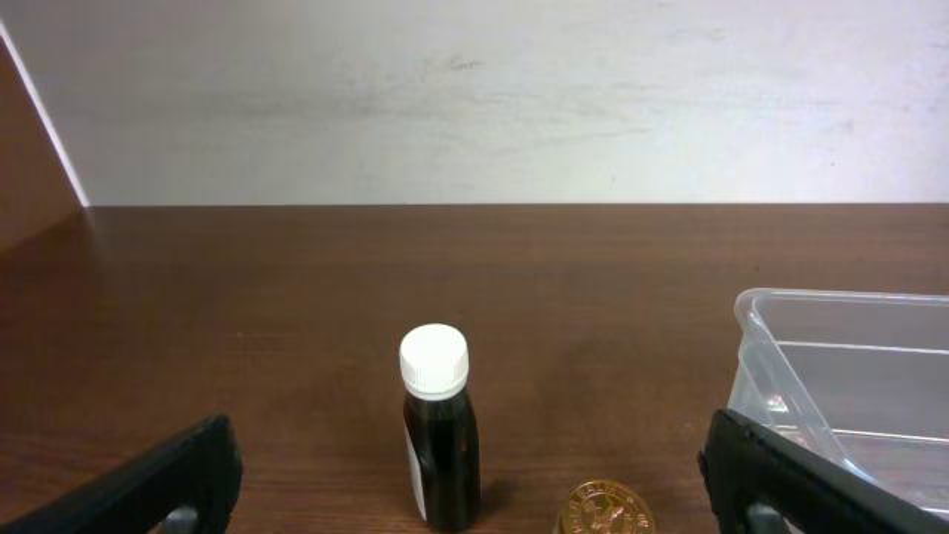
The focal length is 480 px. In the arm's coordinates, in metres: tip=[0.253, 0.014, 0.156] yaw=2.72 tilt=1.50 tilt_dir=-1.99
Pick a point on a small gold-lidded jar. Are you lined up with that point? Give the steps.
Small gold-lidded jar: pixel (604, 509)
Going straight down, the gripper lands: below the picture
Offset right in the picture ≈ 0.054 m
Offset up in the picture ≈ 0.060 m
Picture right, in the arm's axes = (cos(yaw), sin(yaw)) = (cos(2.72), sin(2.72)) = (-0.912, 0.409)
Picture up, in the arm's axes = (-sin(yaw), cos(yaw)) = (-0.409, -0.912)
Move = offset right × picture right + offset up × picture up = 0.054 × (-0.912, 0.409) + 0.060 × (-0.409, -0.912) = (-0.074, -0.033) m
New position = tip + move = (0.253, 0.014) + (-0.074, -0.033) = (0.179, -0.019) m
Distance to move = √((-0.074)² + (-0.033)²) = 0.081 m
Lined up (within 0.02 m)? 0.081 ≥ 0.02, so no
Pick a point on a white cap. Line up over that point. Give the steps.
White cap: pixel (435, 361)
Going straight down, the gripper lands: below the picture
Offset right in the picture ≈ -0.018 m
Offset up in the picture ≈ 0.091 m
Picture right, in the arm's axes = (cos(yaw), sin(yaw)) = (cos(2.72), sin(2.72)) = (-0.912, 0.409)
Picture up, in the arm's axes = (-sin(yaw), cos(yaw)) = (-0.409, -0.912)
Move = offset right × picture right + offset up × picture up = -0.018 × (-0.912, 0.409) + 0.091 × (-0.409, -0.912) = (-0.021, -0.090) m
New position = tip + move = (0.253, 0.014) + (-0.021, -0.090) = (0.232, -0.076) m
Distance to move = √((-0.021)² + (-0.090)²) = 0.092 m
Lined up to begin with (within 0.02 m)? 0.092 ≥ 0.02, so no
